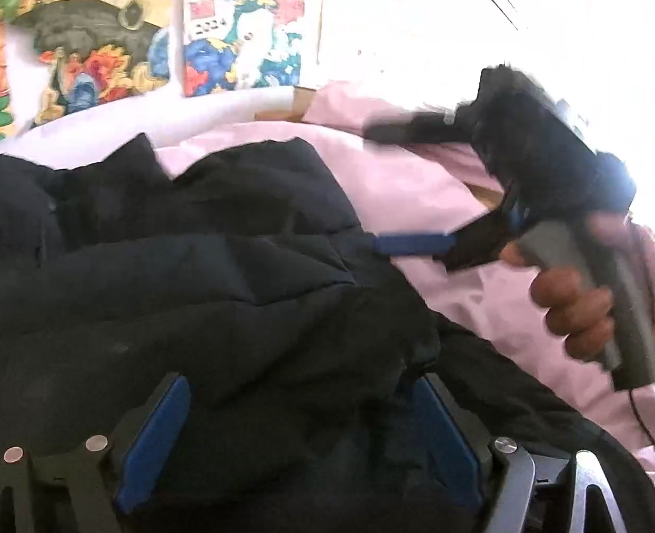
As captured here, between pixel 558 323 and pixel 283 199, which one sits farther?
pixel 283 199

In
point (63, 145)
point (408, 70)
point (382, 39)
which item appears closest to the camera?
point (63, 145)

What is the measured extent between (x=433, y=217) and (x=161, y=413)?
259mm

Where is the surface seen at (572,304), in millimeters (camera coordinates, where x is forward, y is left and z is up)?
(121, -119, -16)

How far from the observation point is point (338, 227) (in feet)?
0.826

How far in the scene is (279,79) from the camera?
560 millimetres

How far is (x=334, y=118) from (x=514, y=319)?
38.9 centimetres

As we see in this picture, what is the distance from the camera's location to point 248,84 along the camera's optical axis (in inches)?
20.33

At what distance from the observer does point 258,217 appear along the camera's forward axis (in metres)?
0.233

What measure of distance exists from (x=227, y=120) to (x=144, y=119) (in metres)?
0.158

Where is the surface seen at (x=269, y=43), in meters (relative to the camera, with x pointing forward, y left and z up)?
(0.497, 0.098, 0.423)

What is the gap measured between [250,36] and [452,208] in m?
0.475

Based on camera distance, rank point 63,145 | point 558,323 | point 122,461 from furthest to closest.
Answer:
point 63,145, point 558,323, point 122,461

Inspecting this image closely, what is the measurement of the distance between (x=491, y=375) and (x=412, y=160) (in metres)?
0.226

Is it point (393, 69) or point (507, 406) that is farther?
point (393, 69)

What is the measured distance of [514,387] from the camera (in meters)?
0.161

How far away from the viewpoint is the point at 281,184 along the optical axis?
0.254 m

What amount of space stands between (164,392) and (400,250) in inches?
6.57

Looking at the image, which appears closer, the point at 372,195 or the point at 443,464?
the point at 443,464

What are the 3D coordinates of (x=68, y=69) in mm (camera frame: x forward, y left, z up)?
(274, 348, 286)

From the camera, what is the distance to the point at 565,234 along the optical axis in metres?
0.135

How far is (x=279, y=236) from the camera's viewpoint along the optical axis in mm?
214

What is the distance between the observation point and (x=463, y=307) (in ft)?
0.775
